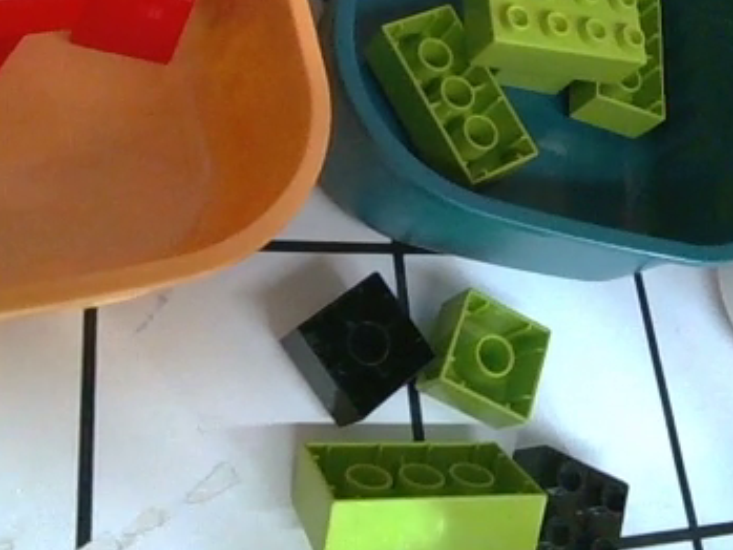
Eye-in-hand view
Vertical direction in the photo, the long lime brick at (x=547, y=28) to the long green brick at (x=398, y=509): down.
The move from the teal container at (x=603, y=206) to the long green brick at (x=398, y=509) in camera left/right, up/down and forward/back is 3.3 inches to the left, 2.8 inches down and 4.1 inches back.
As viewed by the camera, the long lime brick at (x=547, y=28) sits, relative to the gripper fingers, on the right.
